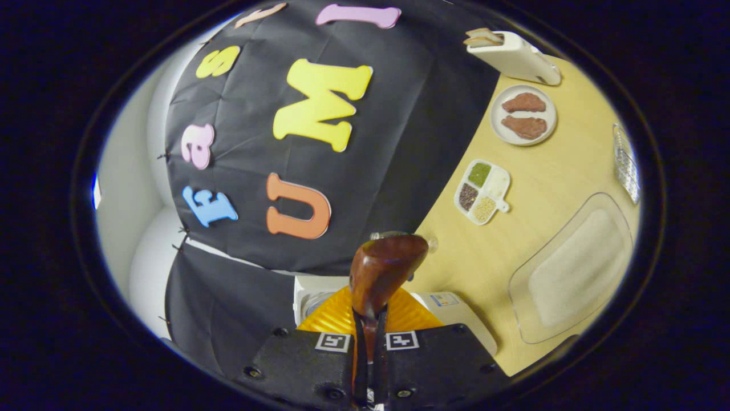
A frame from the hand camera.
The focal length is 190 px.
**How far does the camera sit from the seasoning dish at pixel (x=483, y=191)? (in cm)**
It's roughly 40.9 cm from the lens.

**How far does the camera sit from the spoon at pixel (x=386, y=273)? (in cm)**
It's roughly 7.5 cm from the lens.

**How far does the camera sit from point (x=234, y=144)? (in cm)**
It's roughly 55.4 cm from the lens.

**How far does the camera sit from point (x=283, y=185)? (in cm)**
It's roughly 65.8 cm from the lens.

**How far does the camera sit from point (x=300, y=224)? (in cm)**
It's roughly 73.4 cm from the lens.

**How far does the camera sit from point (x=238, y=217)? (in cm)**
It's roughly 66.6 cm from the lens.

**Compute the depth of point (x=258, y=196) in camera coordinates. (in cm)**
It's roughly 66.8 cm from the lens.

**Checking: how far is point (x=429, y=269) from my camera right now? (in cm)**
57.7 cm, roughly.

